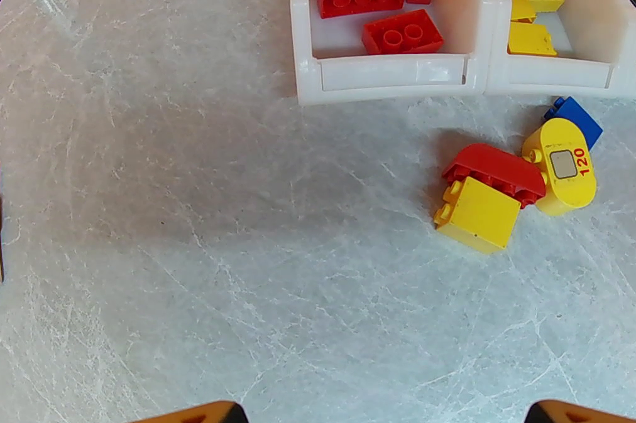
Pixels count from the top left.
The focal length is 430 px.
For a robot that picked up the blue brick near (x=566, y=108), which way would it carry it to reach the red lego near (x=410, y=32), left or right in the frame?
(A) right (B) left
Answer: B
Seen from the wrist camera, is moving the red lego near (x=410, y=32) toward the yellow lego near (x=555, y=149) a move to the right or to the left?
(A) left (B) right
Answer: B
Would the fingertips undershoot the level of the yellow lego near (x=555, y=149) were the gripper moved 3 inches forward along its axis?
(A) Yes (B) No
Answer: A
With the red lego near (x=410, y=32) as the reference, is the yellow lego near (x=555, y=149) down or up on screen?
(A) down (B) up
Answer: A
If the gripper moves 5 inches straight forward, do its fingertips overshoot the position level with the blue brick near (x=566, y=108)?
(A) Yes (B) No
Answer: B
